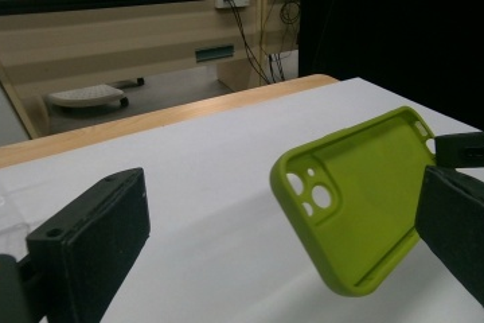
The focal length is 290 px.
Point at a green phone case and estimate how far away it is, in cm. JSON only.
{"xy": [344, 178], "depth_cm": 16.7}
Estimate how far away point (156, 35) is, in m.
1.332
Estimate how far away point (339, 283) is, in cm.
13.1
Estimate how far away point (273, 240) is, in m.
0.267
